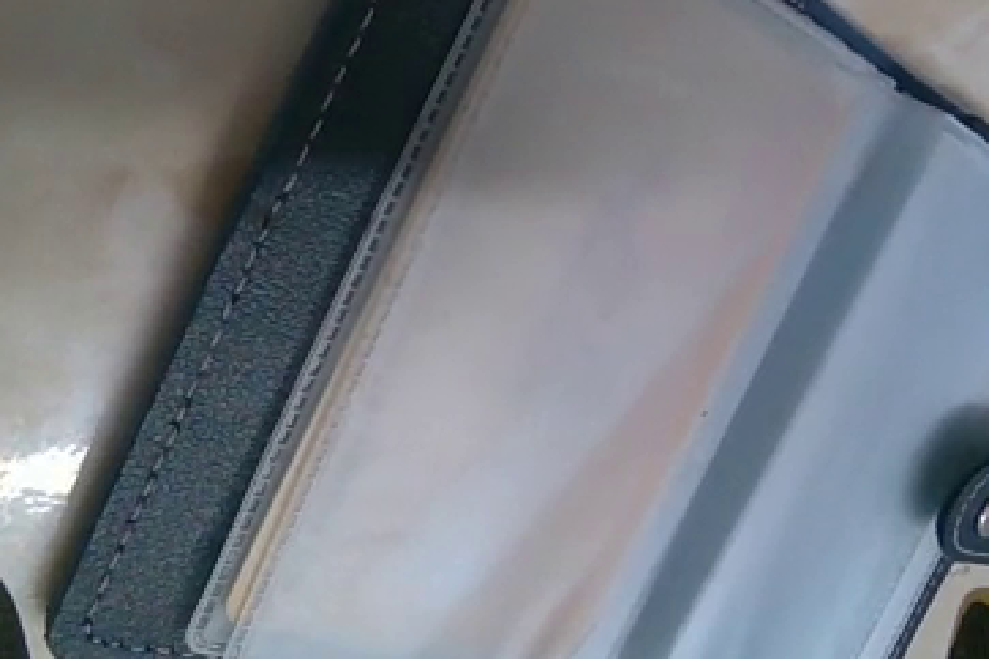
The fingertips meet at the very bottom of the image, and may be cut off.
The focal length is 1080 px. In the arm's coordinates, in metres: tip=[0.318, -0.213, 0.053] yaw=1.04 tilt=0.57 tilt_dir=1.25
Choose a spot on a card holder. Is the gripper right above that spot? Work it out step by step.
Card holder: at (276, 513)
Spot straight below the gripper: (332, 473)
Offset right in the image ≈ -0.007 m
Offset up in the image ≈ -0.003 m
Image right, in the arm's axes = (cos(yaw), sin(yaw)) = (cos(1.04), sin(1.04)) = (0.506, 0.862)
Image up, in the arm's axes = (-sin(yaw), cos(yaw)) = (-0.862, 0.506)
Move = offset right × image right + offset up × image up = -0.007 × (0.506, 0.862) + (-0.003) × (-0.862, 0.506) = (-0.001, -0.008) m
New position = tip + move = (0.318, -0.213) + (-0.001, -0.008) = (0.317, -0.221) m
Distance to move = √((-0.001)² + (-0.008)²) = 0.008 m
Lined up (within 0.02 m)? 0.008 < 0.02, so yes
